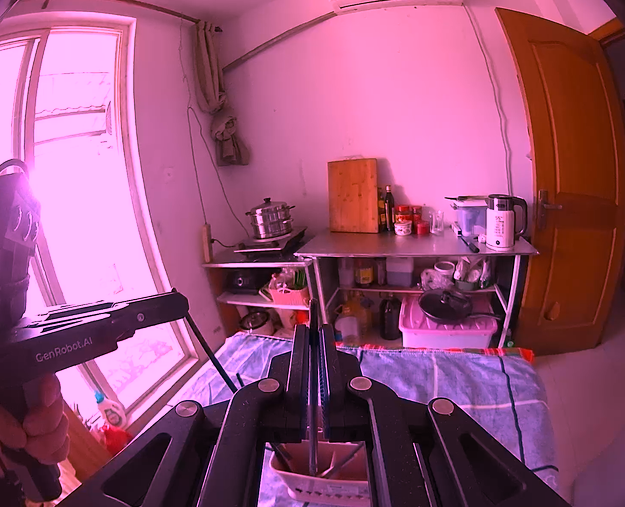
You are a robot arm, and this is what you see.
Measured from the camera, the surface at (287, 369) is 0.09 metres away.
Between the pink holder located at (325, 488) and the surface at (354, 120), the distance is 1.65 metres.
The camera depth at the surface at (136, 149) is 1.11 metres.
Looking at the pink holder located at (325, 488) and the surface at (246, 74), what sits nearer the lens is the pink holder located at (325, 488).
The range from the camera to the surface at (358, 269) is 1.57 metres.
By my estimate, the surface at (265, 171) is 1.75 metres from the camera.
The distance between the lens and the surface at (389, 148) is 1.42 metres.
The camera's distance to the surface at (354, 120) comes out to 1.44 metres.
